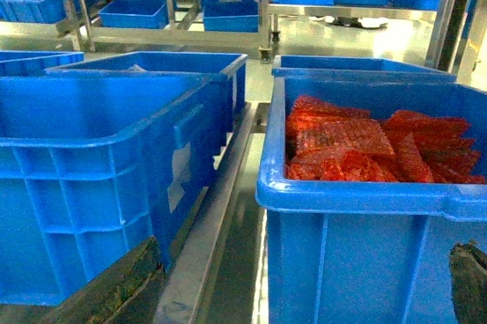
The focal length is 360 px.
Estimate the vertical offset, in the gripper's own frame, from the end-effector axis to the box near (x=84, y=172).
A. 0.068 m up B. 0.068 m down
B.
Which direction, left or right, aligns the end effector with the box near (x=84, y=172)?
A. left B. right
A.
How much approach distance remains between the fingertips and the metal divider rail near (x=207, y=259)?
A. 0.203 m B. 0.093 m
A.
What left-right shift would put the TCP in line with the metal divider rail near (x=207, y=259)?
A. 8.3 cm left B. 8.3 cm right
A.
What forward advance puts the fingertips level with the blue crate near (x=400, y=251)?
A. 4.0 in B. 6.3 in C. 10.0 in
A.
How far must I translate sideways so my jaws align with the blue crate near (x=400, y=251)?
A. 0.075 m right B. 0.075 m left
A.
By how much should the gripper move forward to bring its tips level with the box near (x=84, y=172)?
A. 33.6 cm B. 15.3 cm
B.
